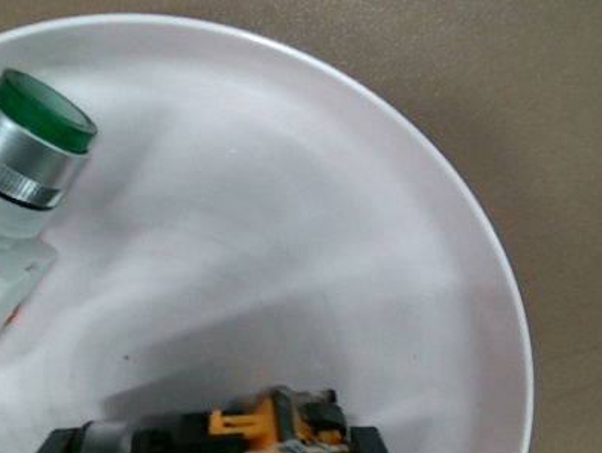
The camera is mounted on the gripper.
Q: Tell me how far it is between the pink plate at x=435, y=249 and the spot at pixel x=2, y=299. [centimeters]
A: roughly 10.2 centimeters
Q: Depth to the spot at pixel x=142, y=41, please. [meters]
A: roughly 0.129 meters
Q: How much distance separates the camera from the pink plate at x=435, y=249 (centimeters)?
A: roughly 14.9 centimeters
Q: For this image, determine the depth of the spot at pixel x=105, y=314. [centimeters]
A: roughly 15.3 centimeters
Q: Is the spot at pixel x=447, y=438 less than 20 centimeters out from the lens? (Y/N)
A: Y
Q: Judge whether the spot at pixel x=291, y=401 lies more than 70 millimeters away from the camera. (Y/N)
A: Y
